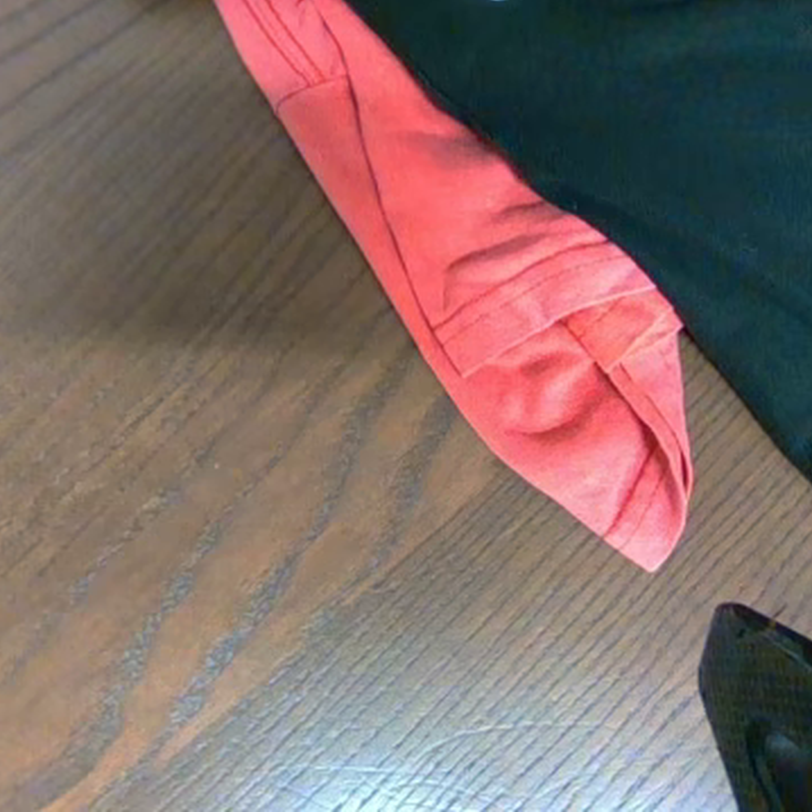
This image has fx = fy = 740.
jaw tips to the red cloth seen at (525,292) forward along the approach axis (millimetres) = 137
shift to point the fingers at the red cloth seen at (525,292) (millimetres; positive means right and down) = [55, -11]
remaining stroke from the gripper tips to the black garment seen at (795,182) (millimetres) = 162
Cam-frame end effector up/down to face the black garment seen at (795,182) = up
